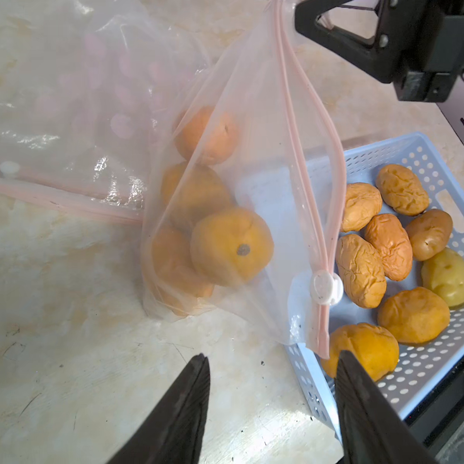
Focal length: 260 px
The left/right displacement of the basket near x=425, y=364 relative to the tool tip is 16.8cm right.
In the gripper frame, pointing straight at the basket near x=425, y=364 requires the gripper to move down.
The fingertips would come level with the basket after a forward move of 12.2cm.
